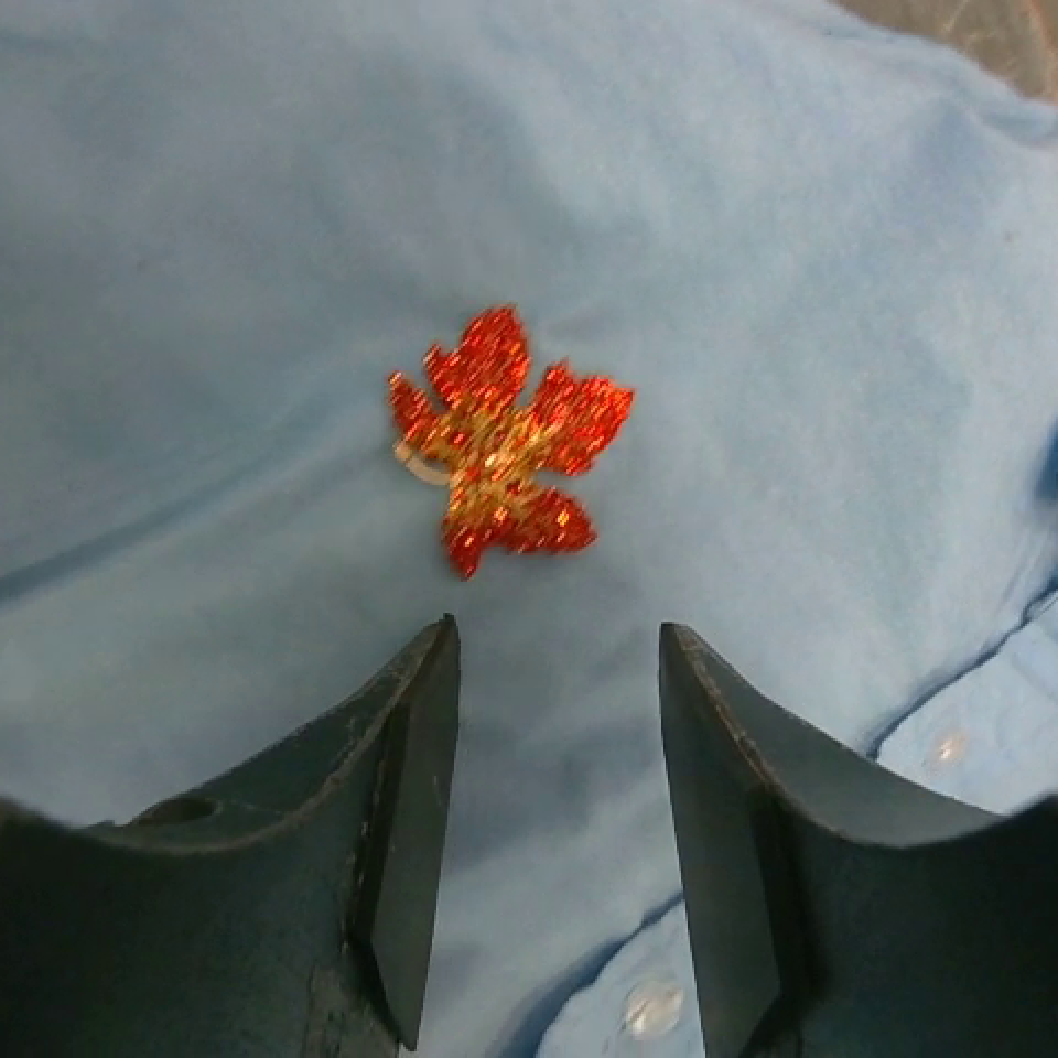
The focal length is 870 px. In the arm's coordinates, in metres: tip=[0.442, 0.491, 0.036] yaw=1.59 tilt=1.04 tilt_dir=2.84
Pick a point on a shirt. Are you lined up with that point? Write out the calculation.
Shirt: pixel (929, 463)
Spot straight below the gripper: (538, 650)
Error right in the image ≈ 0.094 m
Error up in the image ≈ 0.039 m
Image right, in the arm's axes = (cos(yaw), sin(yaw)) = (cos(1.59), sin(1.59)) = (-0.019, 1.000)
Image up, in the arm's axes = (-sin(yaw), cos(yaw)) = (-1.000, -0.019)
Move = error right × image right + error up × image up = 0.094 × (-0.019, 1.000) + 0.039 × (-1.000, -0.019) = (-0.041, 0.093) m
New position = tip + move = (0.442, 0.491) + (-0.041, 0.093) = (0.401, 0.584) m
Distance to move = √((-0.041)² + 0.093²) = 0.102 m
Lined up (within 0.02 m)? 0.102 ≥ 0.02, so no
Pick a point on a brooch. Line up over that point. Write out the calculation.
Brooch: pixel (481, 446)
Spot straight below the gripper: (538, 650)
Error right in the image ≈ -0.013 m
Error up in the image ≈ 0.035 m
Image right, in the arm's axes = (cos(yaw), sin(yaw)) = (cos(1.59), sin(1.59)) = (-0.019, 1.000)
Image up, in the arm's axes = (-sin(yaw), cos(yaw)) = (-1.000, -0.019)
Move = error right × image right + error up × image up = -0.013 × (-0.019, 1.000) + 0.035 × (-1.000, -0.019) = (-0.035, -0.014) m
New position = tip + move = (0.442, 0.491) + (-0.035, -0.014) = (0.407, 0.477) m
Distance to move = √((-0.035)² + (-0.014)²) = 0.038 m
Lined up already (within 0.02 m)? 0.038 ≥ 0.02, so no
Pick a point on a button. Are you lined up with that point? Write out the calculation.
Button: pixel (653, 1003)
Spot straight below the gripper: (538, 650)
Error right in the image ≈ 0.023 m
Error up in the image ≈ -0.066 m
Image right, in the arm's axes = (cos(yaw), sin(yaw)) = (cos(1.59), sin(1.59)) = (-0.019, 1.000)
Image up, in the arm's axes = (-sin(yaw), cos(yaw)) = (-1.000, -0.019)
Move = error right × image right + error up × image up = 0.023 × (-0.019, 1.000) + (-0.066) × (-1.000, -0.019) = (0.066, 0.024) m
New position = tip + move = (0.442, 0.491) + (0.066, 0.024) = (0.508, 0.515) m
Distance to move = √(0.066² + 0.024²) = 0.070 m
Lined up (within 0.02 m)? 0.070 ≥ 0.02, so no
